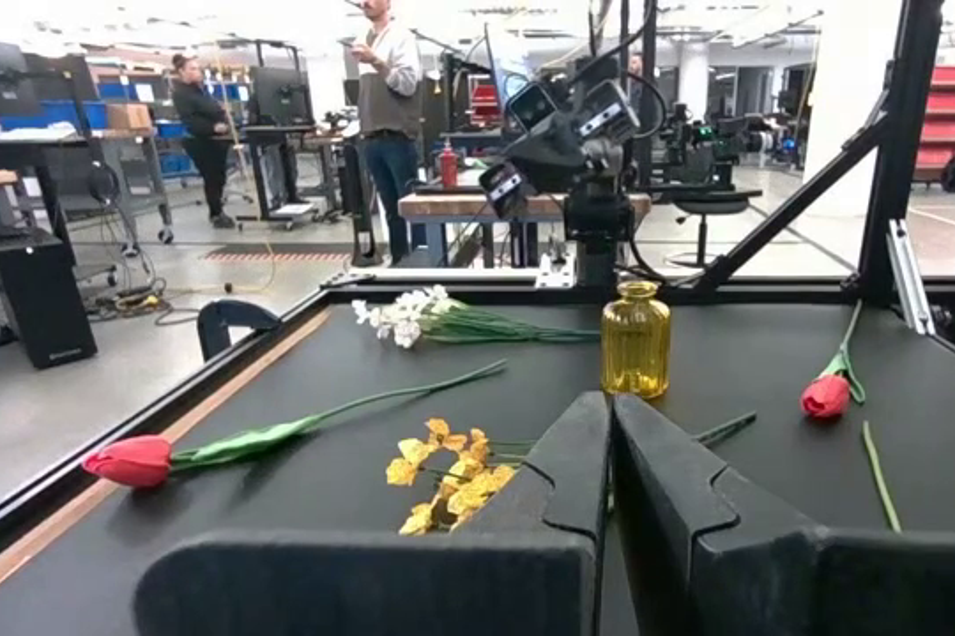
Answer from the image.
If the vase were pushed directly away from the centre of the photo, which way would it move in the image, left or right?
right
Which direction in the camera image, left or right, would you advise sending the gripper so it ends up farther from the vase?
left
